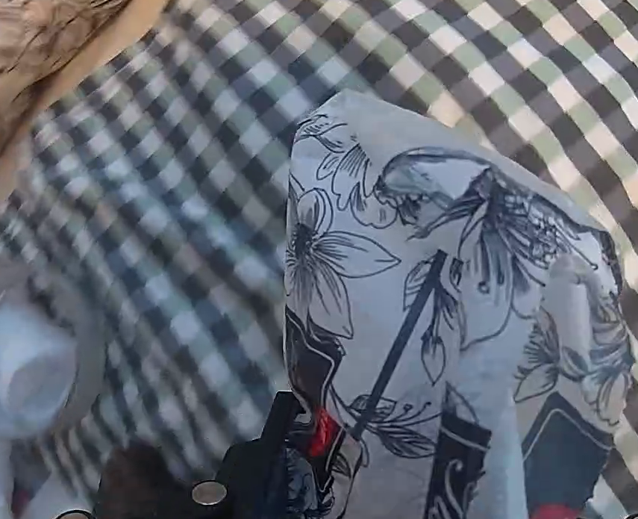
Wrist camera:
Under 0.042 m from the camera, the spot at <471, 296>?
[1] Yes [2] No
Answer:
2
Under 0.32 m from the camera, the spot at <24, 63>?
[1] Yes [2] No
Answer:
1
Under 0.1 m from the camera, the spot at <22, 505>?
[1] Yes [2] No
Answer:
2
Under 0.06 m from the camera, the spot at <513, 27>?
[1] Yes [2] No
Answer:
2
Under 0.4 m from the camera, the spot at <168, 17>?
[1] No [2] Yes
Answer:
2
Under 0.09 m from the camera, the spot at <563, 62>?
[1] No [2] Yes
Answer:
1
